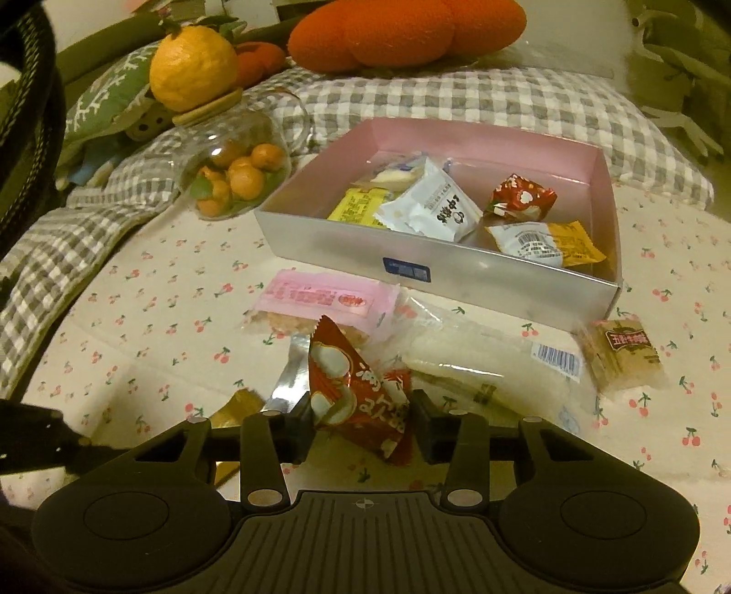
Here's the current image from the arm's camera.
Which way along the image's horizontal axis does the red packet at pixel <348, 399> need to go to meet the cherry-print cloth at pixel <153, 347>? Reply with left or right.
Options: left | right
left
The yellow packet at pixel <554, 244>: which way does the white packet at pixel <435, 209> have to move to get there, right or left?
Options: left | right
right
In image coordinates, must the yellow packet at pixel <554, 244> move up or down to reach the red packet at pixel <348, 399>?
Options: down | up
down
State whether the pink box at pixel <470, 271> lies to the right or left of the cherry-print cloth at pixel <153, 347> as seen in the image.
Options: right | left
right
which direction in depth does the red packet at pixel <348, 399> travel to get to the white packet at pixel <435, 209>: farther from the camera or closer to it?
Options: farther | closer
farther
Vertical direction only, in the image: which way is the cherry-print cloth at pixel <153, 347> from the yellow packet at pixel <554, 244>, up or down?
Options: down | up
down
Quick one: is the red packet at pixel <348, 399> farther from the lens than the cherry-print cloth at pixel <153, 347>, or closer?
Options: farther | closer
closer
